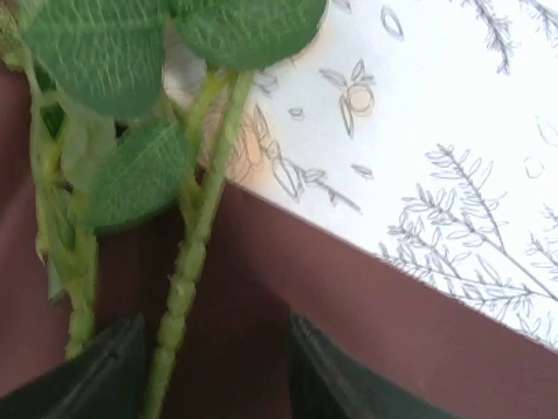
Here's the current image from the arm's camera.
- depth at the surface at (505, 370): 162 mm
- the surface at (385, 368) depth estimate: 157 mm
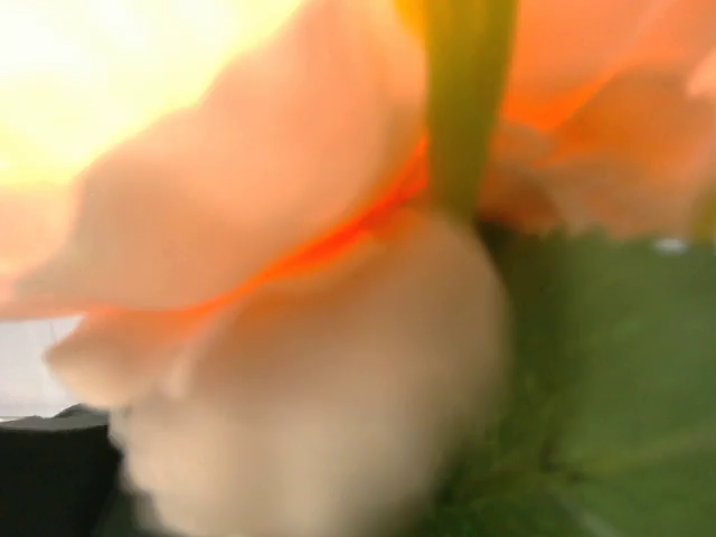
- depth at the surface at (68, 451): 51 mm
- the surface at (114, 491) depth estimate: 60 mm
